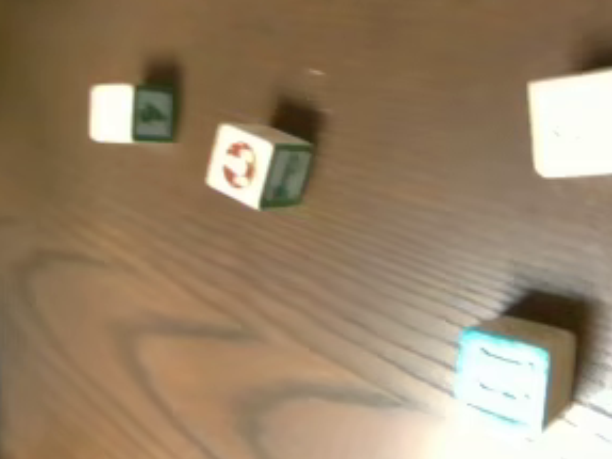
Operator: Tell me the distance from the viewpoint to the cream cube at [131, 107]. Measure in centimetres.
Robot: 34.0 cm
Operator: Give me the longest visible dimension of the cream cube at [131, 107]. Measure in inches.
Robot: 1.7 in
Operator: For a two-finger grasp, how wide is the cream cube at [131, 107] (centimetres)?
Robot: 2.7 cm
